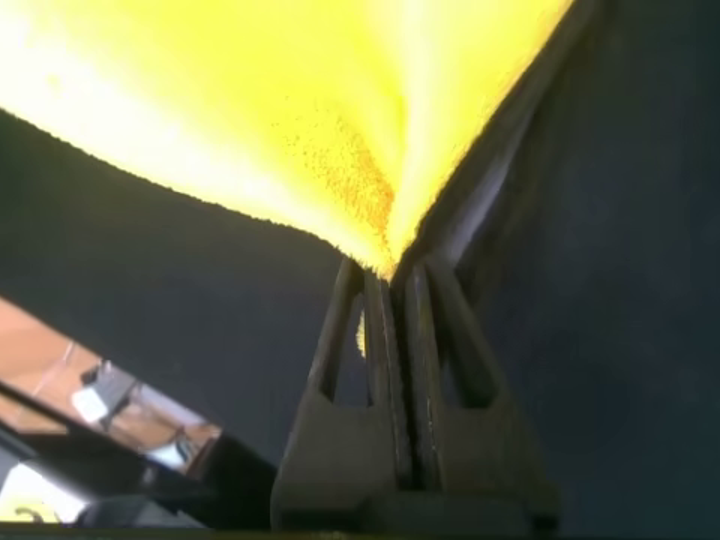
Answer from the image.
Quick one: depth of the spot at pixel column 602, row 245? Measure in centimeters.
20.4 centimeters.

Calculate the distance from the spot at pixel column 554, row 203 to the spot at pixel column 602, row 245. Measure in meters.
0.027 meters.

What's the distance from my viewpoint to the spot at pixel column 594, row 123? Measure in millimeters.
189 millimeters.

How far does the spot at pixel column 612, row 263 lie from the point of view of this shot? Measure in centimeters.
20.6 centimeters.

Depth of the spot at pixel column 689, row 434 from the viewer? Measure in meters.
0.225 meters.

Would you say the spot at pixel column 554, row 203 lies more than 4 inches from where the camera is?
Yes.

